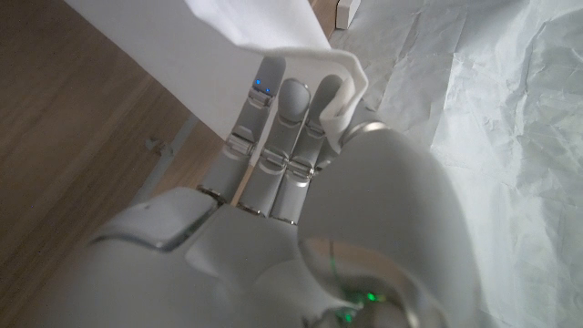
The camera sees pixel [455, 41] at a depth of 50 cm.
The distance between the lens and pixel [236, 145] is 10 cm.
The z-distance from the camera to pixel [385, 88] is 51 cm.
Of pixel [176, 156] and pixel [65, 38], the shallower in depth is pixel [65, 38].
